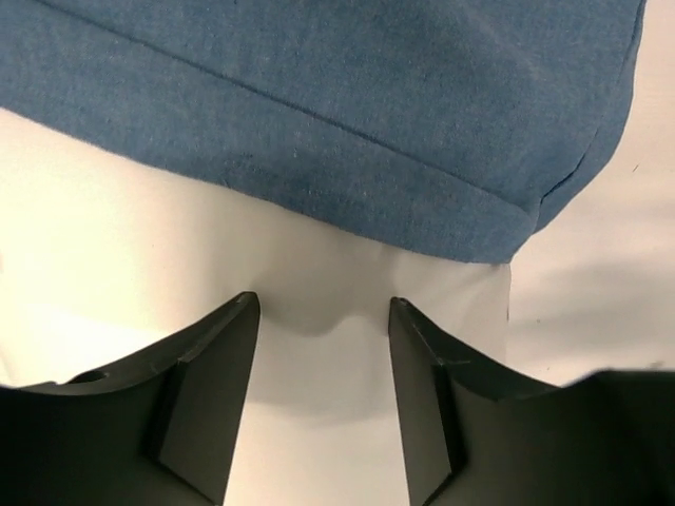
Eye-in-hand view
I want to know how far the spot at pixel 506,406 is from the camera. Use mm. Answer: 48
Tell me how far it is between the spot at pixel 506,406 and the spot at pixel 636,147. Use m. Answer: 0.400
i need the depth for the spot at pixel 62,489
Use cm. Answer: 5.1
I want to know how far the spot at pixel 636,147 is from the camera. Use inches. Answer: 13.8
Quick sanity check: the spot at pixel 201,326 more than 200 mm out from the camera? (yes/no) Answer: no
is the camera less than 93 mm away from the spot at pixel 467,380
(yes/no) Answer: yes
